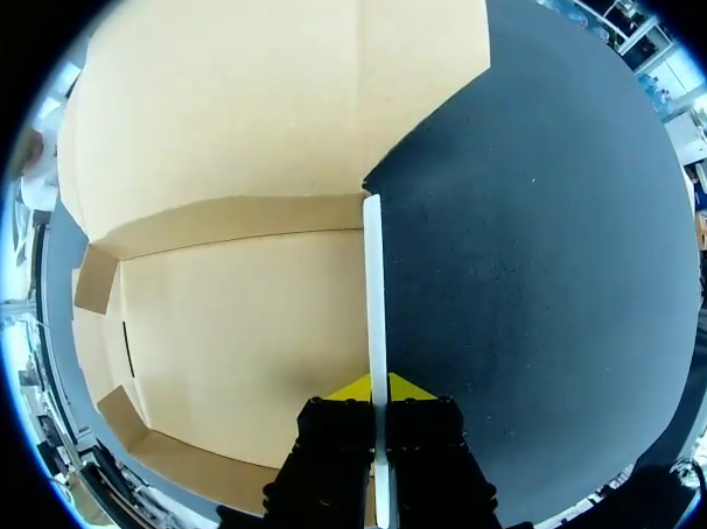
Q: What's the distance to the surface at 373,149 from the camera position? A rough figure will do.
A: About 112 mm
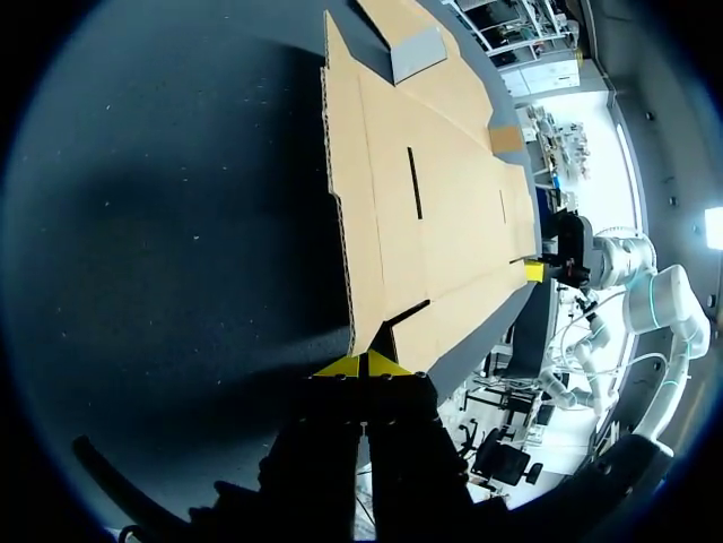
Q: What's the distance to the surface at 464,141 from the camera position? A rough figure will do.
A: About 186 mm
